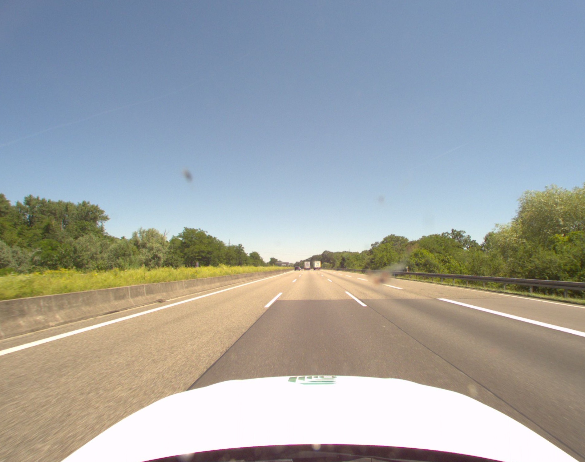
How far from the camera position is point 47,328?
7.90 meters

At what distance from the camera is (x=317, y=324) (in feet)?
24.4

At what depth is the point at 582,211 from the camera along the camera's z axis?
2130cm

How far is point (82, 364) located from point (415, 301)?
36.5 feet

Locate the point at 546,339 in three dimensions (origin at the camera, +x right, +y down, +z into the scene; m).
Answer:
(5.06, 2.12, 5.49)

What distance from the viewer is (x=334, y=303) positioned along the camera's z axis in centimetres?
1153

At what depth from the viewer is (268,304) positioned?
463 inches

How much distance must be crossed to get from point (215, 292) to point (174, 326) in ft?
34.4

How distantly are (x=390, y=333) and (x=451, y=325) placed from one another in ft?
6.37

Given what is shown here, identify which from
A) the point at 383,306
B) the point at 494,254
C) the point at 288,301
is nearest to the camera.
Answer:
the point at 383,306

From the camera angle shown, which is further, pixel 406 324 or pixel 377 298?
pixel 377 298

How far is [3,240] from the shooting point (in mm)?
61152

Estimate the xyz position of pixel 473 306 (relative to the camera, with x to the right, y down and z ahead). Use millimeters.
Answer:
(6647, 2746, 10391)

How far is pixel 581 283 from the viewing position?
35.4 ft

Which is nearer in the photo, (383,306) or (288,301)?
(383,306)

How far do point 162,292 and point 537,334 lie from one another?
559 inches

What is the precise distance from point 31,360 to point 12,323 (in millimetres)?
3101

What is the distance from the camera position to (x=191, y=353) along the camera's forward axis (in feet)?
17.1

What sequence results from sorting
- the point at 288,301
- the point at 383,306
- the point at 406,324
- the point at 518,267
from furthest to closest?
the point at 518,267
the point at 288,301
the point at 383,306
the point at 406,324

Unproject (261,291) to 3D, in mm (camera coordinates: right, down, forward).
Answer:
(-1911, 3745, 18528)

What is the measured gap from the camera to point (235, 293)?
17.1m

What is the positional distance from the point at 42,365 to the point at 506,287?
19.3 m

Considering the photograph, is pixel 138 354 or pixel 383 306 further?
pixel 383 306
